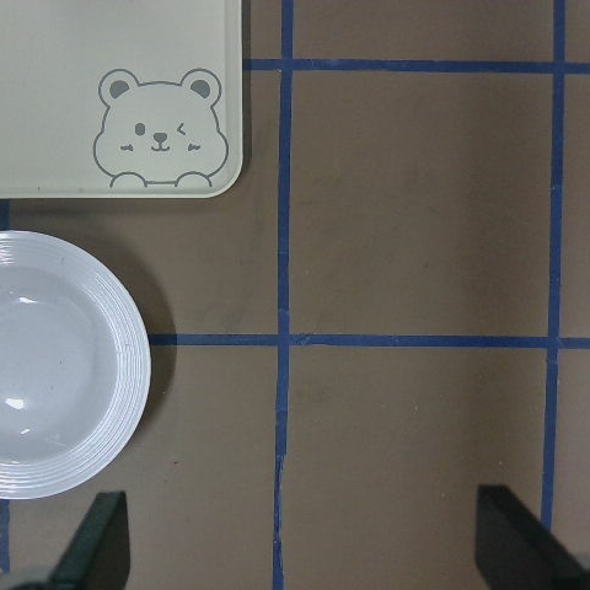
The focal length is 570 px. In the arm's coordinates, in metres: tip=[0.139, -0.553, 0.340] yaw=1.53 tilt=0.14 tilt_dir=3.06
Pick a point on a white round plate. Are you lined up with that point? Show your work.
White round plate: pixel (15, 365)
Going straight down, the gripper lands at: (269, 371)
Offset right in the picture ≈ -0.222 m
Offset up in the picture ≈ 0.009 m
Picture right, in the arm's axes = (cos(yaw), sin(yaw)) = (cos(1.53), sin(1.53)) = (0.041, 0.999)
Picture up, in the arm's axes = (-sin(yaw), cos(yaw)) = (-0.999, 0.041)
Move = offset right × picture right + offset up × picture up = -0.222 × (0.041, 0.999) + 0.009 × (-0.999, 0.041) = (-0.018, -0.221) m
Target = tip + move = (0.139, -0.553) + (-0.018, -0.221) = (0.121, -0.774) m
Distance to move = √((-0.018)² + (-0.221)²) = 0.222 m
Lined up (within 0.02 m)? 0.222 ≥ 0.02, so no
